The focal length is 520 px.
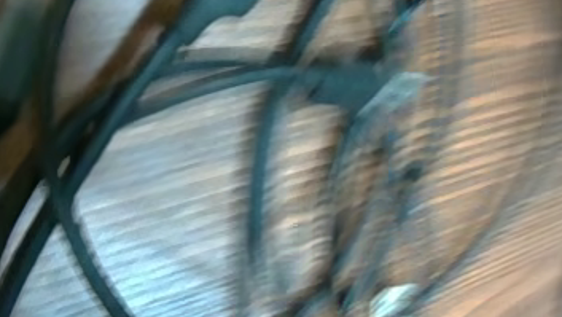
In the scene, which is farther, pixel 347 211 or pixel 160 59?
pixel 347 211

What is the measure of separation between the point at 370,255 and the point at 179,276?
6.2cm

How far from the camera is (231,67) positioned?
0.127 m

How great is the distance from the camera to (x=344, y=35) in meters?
0.138

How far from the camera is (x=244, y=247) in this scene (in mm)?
142

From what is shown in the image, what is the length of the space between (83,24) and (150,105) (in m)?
0.022

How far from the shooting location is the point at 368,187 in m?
0.156

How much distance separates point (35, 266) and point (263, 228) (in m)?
0.058

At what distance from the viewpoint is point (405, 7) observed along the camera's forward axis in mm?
144

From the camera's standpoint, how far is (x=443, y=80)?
0.157 meters

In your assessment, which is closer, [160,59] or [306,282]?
[160,59]

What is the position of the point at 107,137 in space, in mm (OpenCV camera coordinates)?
(-39, -5, 119)

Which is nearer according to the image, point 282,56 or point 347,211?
point 282,56

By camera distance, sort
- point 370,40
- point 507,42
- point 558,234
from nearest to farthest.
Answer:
1. point 370,40
2. point 507,42
3. point 558,234

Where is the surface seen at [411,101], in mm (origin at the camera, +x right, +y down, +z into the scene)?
(39, -17, 154)

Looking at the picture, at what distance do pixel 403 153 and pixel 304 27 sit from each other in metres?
0.051

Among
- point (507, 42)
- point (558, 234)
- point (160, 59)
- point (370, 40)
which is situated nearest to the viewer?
point (160, 59)

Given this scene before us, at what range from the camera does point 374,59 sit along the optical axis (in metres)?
0.144

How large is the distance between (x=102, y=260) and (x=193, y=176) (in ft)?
0.099

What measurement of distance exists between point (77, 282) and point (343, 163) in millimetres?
77

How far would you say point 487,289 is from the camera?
19.5 cm

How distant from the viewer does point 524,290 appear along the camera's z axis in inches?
8.11

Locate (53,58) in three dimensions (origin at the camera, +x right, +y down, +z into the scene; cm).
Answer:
(-4.8, -2.1, 11.0)
